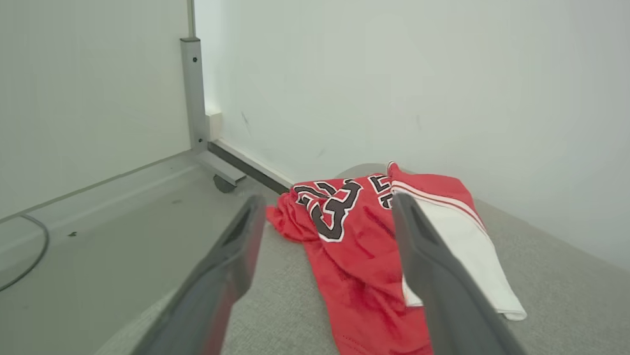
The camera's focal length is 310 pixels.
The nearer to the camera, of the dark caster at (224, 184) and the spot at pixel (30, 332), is the spot at pixel (30, 332).
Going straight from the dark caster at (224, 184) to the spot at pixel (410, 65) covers 56.8 cm.
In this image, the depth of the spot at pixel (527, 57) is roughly 46.7 cm.
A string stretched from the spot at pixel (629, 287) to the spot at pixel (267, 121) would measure 76.1 cm.
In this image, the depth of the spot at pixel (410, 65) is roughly 57.5 cm.
